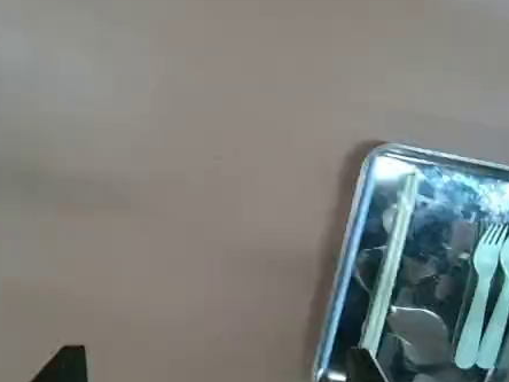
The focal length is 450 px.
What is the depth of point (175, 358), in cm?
47.6
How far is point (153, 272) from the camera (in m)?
0.457
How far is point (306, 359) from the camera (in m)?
0.478
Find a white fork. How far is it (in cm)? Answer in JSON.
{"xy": [491, 242], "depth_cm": 45.0}
